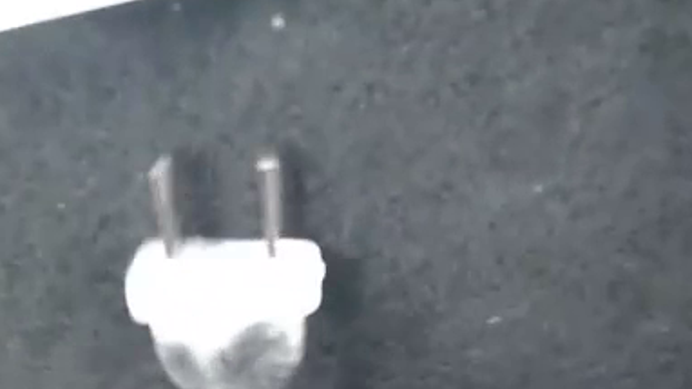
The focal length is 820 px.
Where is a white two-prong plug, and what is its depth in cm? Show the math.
Position in the image: (225, 306)
Opposite edges: (130, 307), (304, 341)
Size in pixels = √((304 - 130)² + (341 - 307)²) = 177 px
Real size ≈ 2.3 cm
Distance = focal length · real size / size in pixels = 820 · 2.3 / 177 = 10.7 cm
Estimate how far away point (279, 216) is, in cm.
10.4
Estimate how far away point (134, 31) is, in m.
0.096
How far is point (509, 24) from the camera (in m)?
0.093
